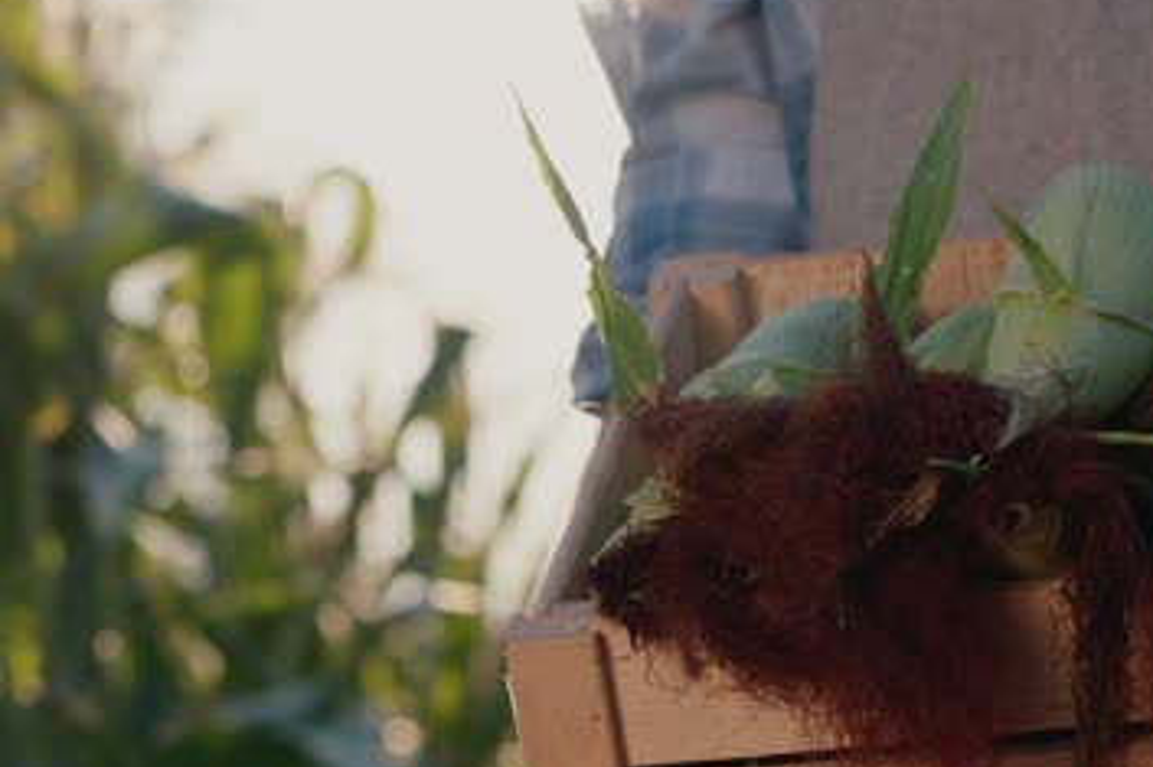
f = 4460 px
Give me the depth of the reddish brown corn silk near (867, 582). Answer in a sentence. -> The reddish brown corn silk near (867, 582) appears at a camera distance of 1.26 m.
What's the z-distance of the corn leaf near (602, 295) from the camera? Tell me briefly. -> The corn leaf near (602, 295) sits 1.38 m from the camera.
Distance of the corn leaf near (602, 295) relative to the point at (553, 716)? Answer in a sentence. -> Measured point to point, the point at (553, 716) and the corn leaf near (602, 295) are 0.14 m apart.
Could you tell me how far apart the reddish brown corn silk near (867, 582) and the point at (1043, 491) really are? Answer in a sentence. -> The actual distance between the reddish brown corn silk near (867, 582) and the point at (1043, 491) is close to 0.06 m.
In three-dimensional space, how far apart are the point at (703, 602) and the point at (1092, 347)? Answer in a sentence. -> Between the point at (703, 602) and the point at (1092, 347), the distance is 0.14 m.
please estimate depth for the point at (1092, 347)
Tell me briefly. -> The depth of the point at (1092, 347) is 1.31 m.
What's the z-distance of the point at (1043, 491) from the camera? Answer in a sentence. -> The camera is separated from the point at (1043, 491) by 1.26 m.
